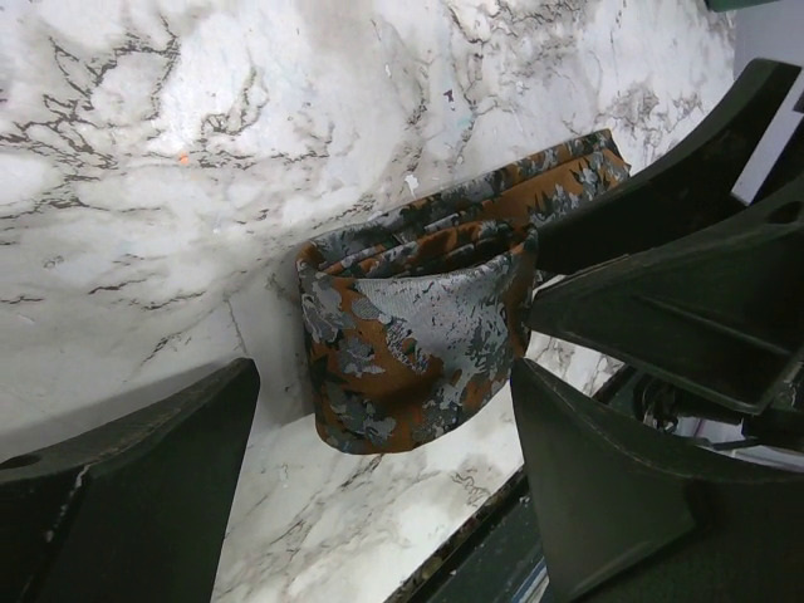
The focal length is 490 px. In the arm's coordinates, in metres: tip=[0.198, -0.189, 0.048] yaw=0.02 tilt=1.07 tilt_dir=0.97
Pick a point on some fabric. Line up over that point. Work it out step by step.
Fabric: pixel (417, 294)
Where the gripper would land: (383, 369)
Offset right in the picture ≈ -0.002 m
Offset up in the picture ≈ 0.023 m
Picture right, in the arm's axes = (cos(yaw), sin(yaw)) = (cos(0.02), sin(0.02)) = (1.000, 0.020)
Picture up, in the arm's axes = (-sin(yaw), cos(yaw)) = (-0.020, 1.000)
Move = offset right · picture right + offset up · picture up = -0.002 · (1.000, 0.020) + 0.023 · (-0.020, 1.000) = (-0.002, 0.023) m
Target = tip + move = (0.198, -0.189) + (-0.002, 0.023) = (0.196, -0.166) m
Length of the move = √((-0.002)² + 0.023²) = 0.023 m
Lined up already (within 0.02 m)? 0.023 ≥ 0.02, so no
